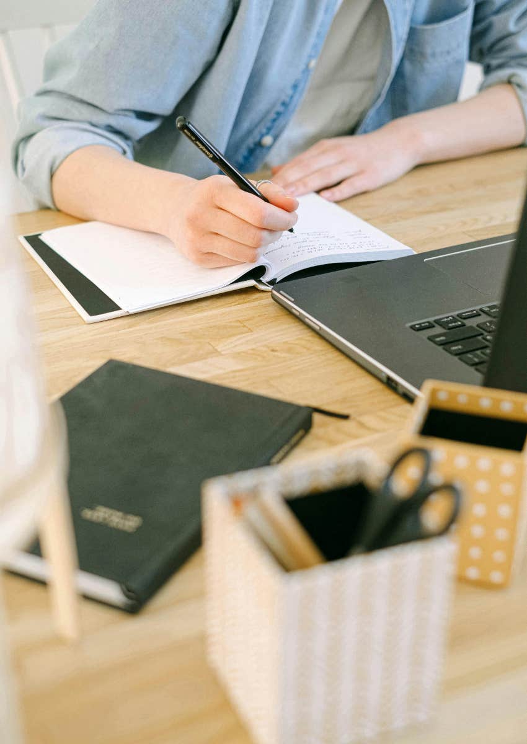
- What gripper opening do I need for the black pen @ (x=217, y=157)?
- 0.4 inches
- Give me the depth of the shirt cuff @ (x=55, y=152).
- 42.9 inches
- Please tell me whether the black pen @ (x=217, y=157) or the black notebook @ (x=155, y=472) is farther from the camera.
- the black pen
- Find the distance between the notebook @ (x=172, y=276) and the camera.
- 36.7 inches
